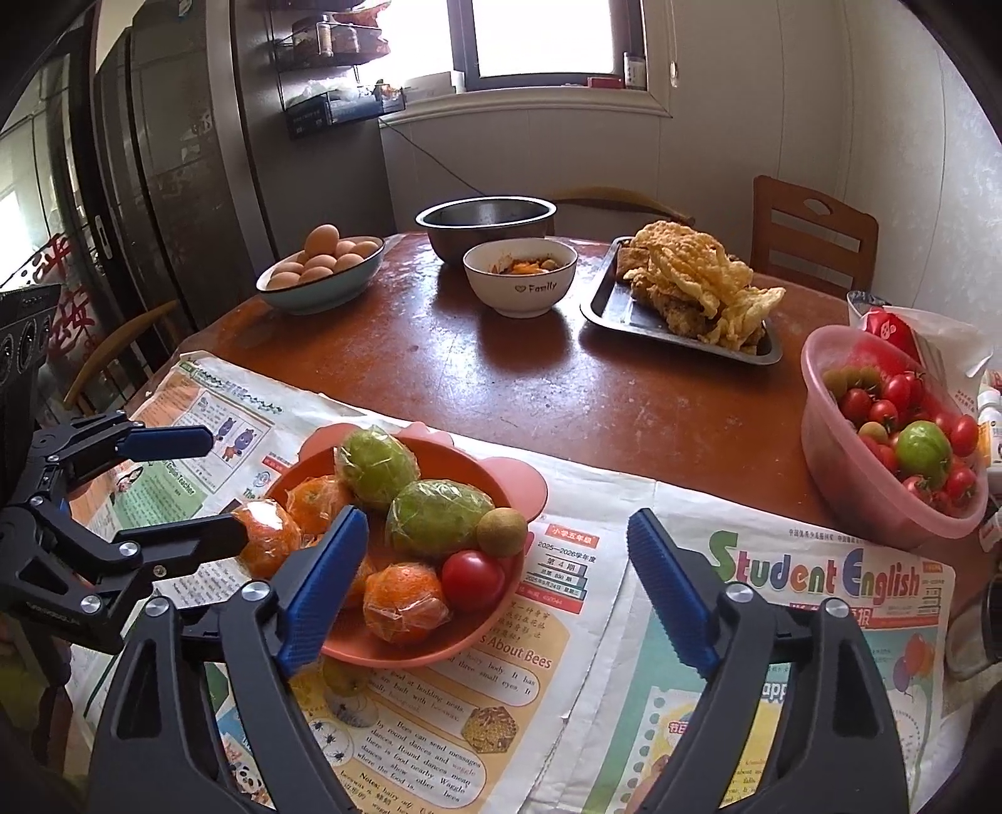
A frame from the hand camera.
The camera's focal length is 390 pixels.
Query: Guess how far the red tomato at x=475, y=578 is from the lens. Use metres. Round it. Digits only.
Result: 0.15
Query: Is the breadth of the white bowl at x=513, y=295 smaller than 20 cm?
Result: yes
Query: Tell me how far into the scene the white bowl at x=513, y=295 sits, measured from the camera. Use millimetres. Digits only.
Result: 342
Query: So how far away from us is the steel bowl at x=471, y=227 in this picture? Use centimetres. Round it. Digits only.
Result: 41
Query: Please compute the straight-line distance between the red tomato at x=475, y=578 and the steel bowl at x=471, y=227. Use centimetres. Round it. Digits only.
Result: 38
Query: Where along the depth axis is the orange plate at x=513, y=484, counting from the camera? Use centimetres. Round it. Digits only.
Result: 20
